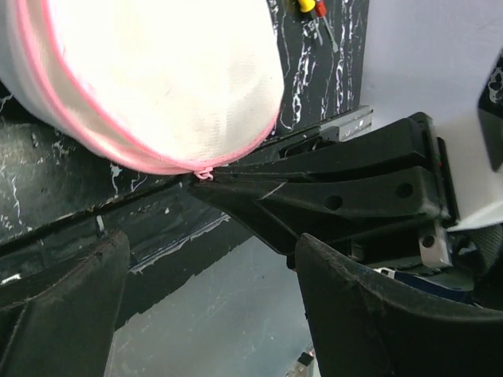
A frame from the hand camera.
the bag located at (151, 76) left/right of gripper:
Left
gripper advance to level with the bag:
6.9 cm
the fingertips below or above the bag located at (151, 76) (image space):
Below
